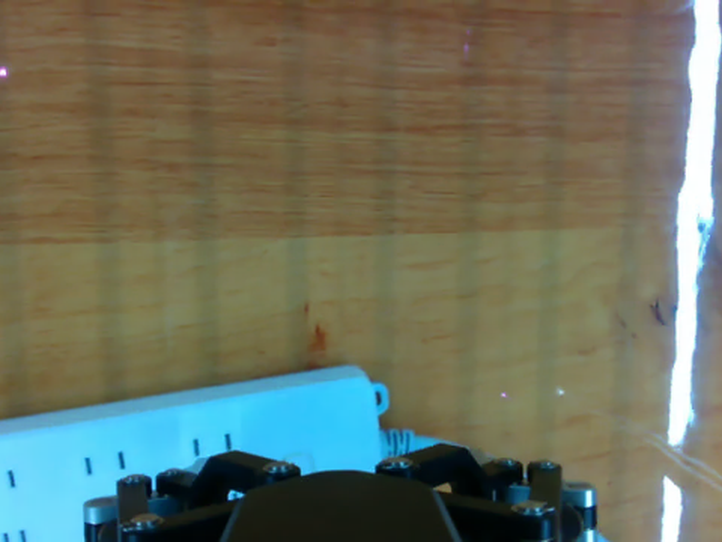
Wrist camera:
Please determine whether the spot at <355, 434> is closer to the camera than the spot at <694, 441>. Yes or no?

yes

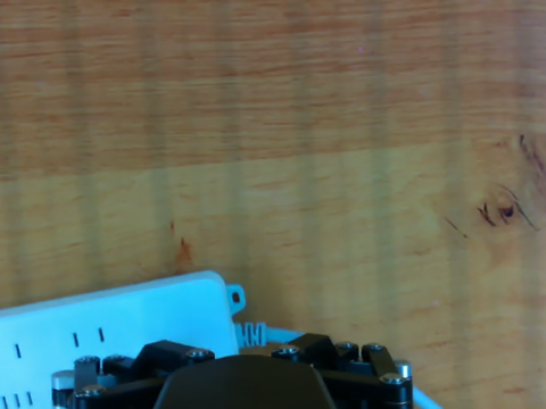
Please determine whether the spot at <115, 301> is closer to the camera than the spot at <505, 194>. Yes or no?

yes

